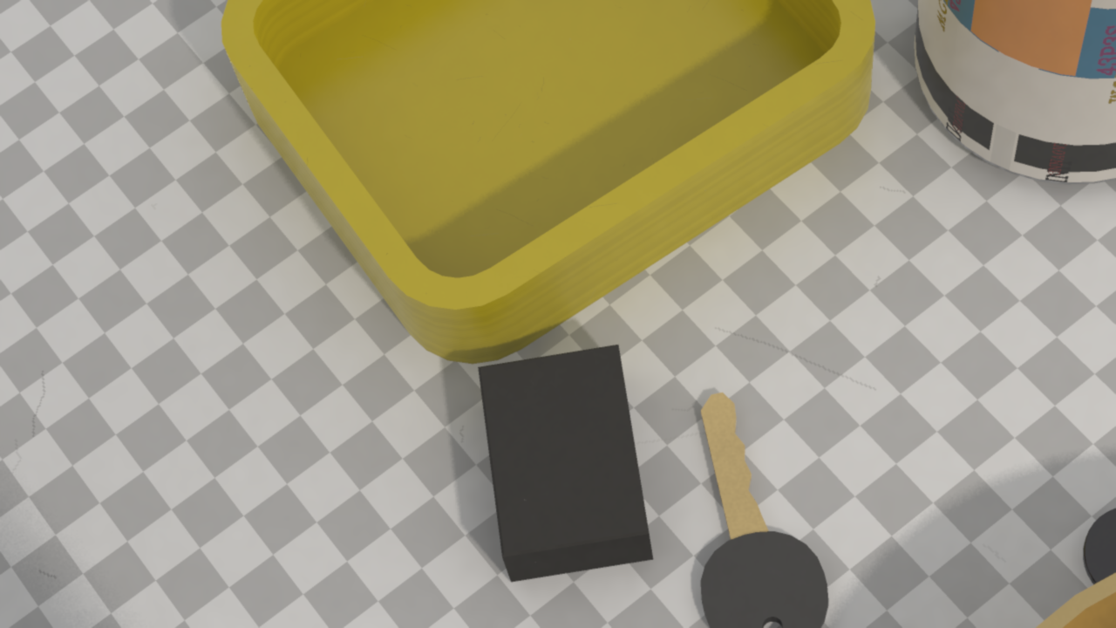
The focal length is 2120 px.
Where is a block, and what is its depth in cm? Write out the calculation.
Pixel: (564, 464)
Endpoints: (545, 356), (579, 570)
Apparent size = √((579 − 545)² + (570 − 356)²) = 217 px
Actual size ≈ 4.4 cm
Depth = focal length × actual size / apparent size = 2120 × 4.4 / 217 = 43.0 cm
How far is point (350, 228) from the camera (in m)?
0.439
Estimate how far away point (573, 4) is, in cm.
48.3
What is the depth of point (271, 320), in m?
0.458
